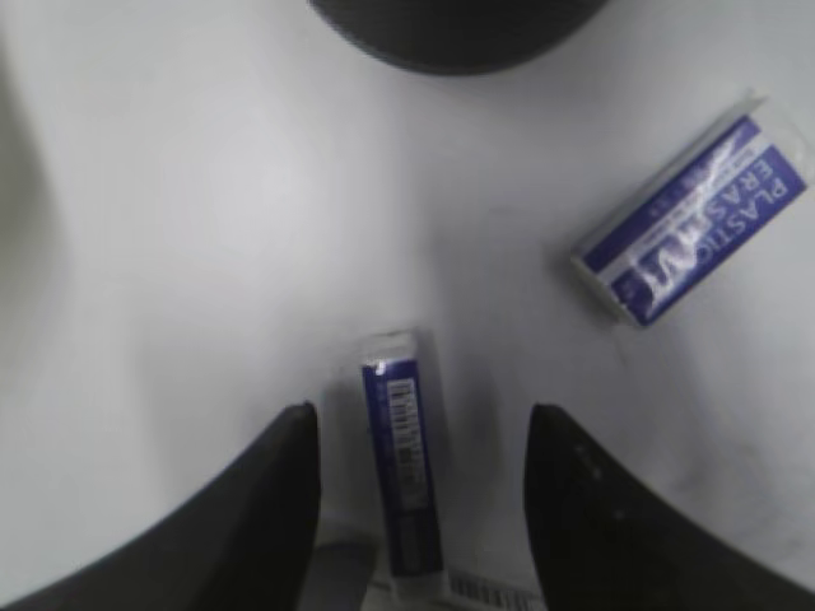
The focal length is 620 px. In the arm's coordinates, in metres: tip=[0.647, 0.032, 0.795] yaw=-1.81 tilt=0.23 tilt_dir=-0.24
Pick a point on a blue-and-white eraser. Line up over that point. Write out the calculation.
Blue-and-white eraser: at (401, 471)
Spot straight below the gripper: (421, 456)
Gap right in the picture ≈ -0.003 m
Gap up in the picture ≈ -0.003 m
Picture right, in the arm's axes = (cos(yaw), sin(yaw)) = (cos(-1.81), sin(-1.81)) = (-0.237, -0.972)
Picture up, in the arm's axes = (-sin(yaw), cos(yaw)) = (0.972, -0.237)
Move = gap right * picture right + gap up * picture up = -0.003 * (-0.237, -0.972) + (-0.003) * (0.972, -0.237) = (-0.002, 0.004) m
Target = tip + move = (0.647, 0.032) + (-0.002, 0.004) = (0.645, 0.036) m
Distance to move = sqrt((-0.002)^2 + 0.004^2) = 0.004 m
Lined up to begin with (within 0.02 m)? 0.004 < 0.02, so yes
